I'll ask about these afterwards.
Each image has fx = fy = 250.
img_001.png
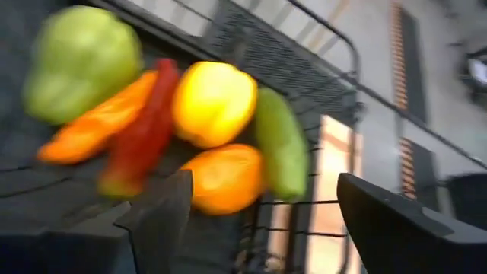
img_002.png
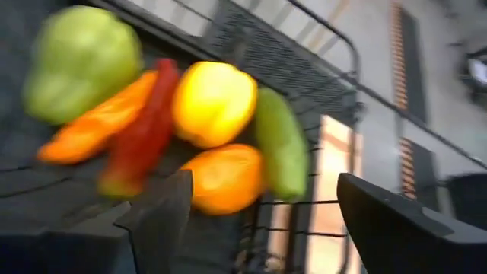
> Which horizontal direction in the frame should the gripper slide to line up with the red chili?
left
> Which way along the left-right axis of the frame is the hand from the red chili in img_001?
right
